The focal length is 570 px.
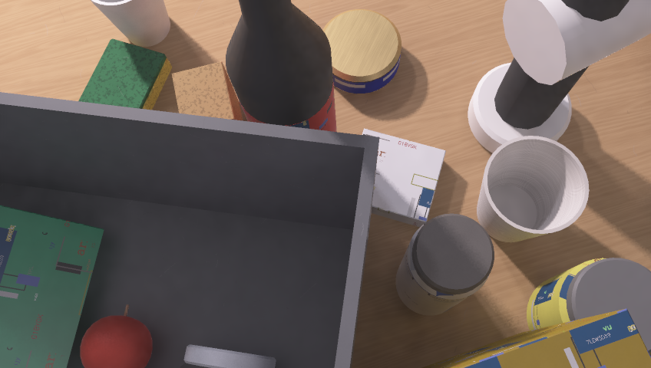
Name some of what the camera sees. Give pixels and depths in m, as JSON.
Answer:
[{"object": "sponge", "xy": [127, 77], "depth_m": 0.592}, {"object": "box", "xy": [404, 179], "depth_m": 0.545}, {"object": "cup", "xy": [531, 189], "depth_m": 0.548}, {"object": "jar", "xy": [444, 264], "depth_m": 0.393}]

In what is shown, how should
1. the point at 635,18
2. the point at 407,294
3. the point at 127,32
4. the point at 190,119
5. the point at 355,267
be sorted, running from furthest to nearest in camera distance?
the point at 127,32
the point at 407,294
the point at 635,18
the point at 190,119
the point at 355,267

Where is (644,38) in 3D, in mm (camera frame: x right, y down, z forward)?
(338, -154, 607)

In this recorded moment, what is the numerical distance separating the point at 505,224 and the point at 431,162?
0.350 feet

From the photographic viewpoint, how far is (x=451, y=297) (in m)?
0.40

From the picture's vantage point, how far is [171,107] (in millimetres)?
608

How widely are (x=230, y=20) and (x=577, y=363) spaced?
49.4 cm

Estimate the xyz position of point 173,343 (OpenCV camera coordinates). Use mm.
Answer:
(-140, 147, 529)

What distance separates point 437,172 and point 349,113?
0.12 metres

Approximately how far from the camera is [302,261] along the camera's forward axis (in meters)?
0.55

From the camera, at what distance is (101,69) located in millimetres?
596

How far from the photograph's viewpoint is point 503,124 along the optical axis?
1.795 feet

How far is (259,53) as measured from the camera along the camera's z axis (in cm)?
36.7

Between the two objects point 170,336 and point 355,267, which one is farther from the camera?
point 170,336

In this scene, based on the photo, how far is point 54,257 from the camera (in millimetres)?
514

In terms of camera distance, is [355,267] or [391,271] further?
[391,271]

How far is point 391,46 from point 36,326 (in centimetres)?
41.9

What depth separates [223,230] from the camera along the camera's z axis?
1.839 ft
